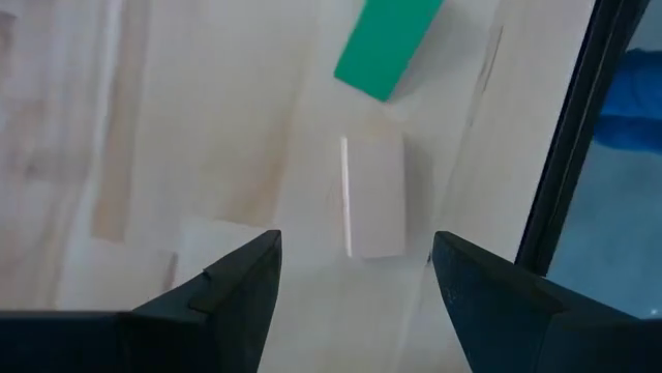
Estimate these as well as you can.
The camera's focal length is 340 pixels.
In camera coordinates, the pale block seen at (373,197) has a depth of 19.0 centimeters.
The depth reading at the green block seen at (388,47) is 16.4 centimeters.
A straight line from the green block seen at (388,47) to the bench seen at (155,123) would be 12.4 centimeters long.
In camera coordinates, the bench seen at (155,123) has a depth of 17.2 centimeters.
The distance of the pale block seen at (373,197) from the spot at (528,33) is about 12.4 centimeters.
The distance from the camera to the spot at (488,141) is 19.2 centimeters.
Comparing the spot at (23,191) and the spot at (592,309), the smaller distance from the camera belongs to the spot at (592,309).
